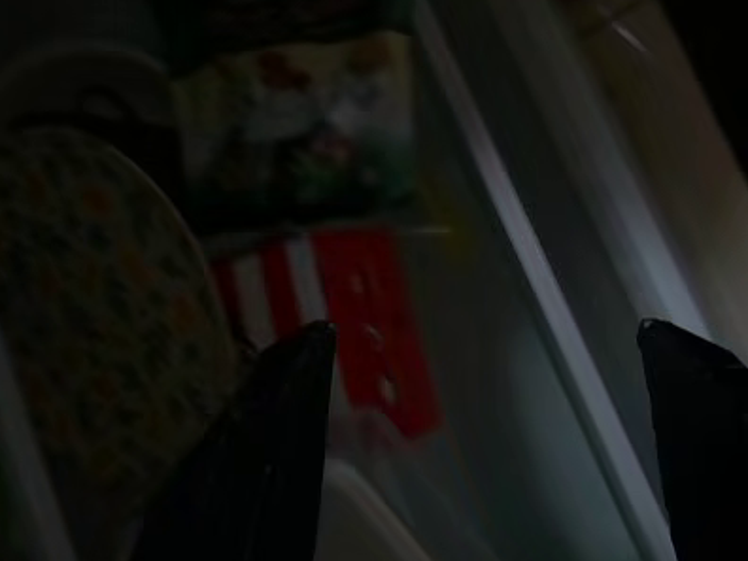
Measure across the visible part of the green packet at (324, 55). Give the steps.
Real size ≈ 11.1 cm
Edges: (175, 84), (409, 39)
Size in the image = sqrt((409 - 175)^2 + (84 - 39)^2) = 238 px
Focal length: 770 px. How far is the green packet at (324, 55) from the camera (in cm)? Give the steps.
Distance = focal length * real size / size in the image = 770 * 11.1 / 238 = 35.9 cm
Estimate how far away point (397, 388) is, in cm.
35.2
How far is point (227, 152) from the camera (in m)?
0.359
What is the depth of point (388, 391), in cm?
34.7
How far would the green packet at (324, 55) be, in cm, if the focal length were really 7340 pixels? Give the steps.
Distance = focal length * real size / size in the image = 7340 * 11.1 / 238 = 342.3 cm
